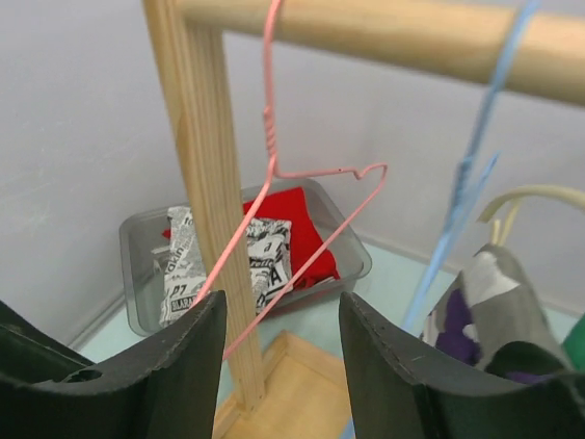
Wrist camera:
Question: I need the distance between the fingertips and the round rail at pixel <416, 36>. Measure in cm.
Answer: about 11.8 cm

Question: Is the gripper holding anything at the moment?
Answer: No, there is nothing gripped between its fingers.

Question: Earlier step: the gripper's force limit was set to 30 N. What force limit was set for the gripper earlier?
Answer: 30 N

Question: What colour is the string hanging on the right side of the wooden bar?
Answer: It is light blue.

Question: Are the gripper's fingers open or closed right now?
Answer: The gripper is open, with a gap between its fingers.

